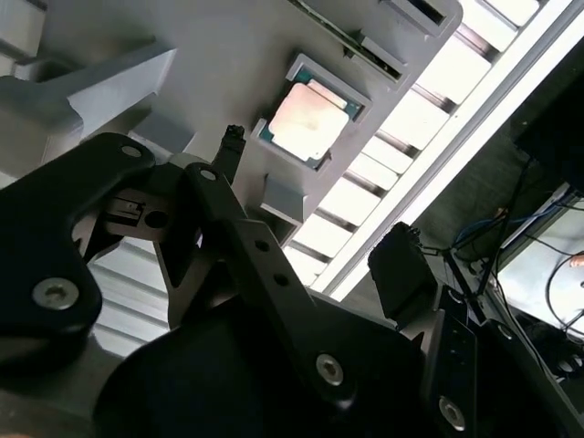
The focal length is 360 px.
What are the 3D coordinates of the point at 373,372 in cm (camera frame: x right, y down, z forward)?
(1.7, 3.2, 7.4)

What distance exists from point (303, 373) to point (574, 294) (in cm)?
162.8

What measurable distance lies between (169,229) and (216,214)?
0.020 m

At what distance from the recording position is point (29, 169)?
0.122 metres

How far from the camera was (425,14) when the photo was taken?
0.654 ft

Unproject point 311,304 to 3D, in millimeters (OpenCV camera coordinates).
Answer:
(4, 18, 76)

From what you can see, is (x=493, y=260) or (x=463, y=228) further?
(x=463, y=228)

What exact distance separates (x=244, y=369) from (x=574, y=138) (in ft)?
3.960

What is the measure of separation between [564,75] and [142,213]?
130.1 centimetres

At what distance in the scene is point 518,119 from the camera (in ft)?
3.598

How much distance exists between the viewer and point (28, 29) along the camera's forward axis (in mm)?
232

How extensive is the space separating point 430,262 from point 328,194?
1136mm

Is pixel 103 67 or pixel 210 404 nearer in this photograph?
pixel 210 404

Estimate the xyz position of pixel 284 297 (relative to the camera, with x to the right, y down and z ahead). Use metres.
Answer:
(-0.001, 0.016, 0.073)

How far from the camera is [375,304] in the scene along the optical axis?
5.105ft

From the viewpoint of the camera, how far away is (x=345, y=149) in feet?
0.864

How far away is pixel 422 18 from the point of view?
197mm

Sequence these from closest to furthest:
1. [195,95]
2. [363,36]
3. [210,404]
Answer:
[210,404]
[363,36]
[195,95]

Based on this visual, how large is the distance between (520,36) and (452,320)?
0.222 metres

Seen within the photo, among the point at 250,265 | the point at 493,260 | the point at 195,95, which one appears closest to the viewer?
the point at 250,265

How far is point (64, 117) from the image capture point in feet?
0.392

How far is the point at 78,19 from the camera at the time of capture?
223 millimetres

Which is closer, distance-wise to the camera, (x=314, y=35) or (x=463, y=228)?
(x=314, y=35)
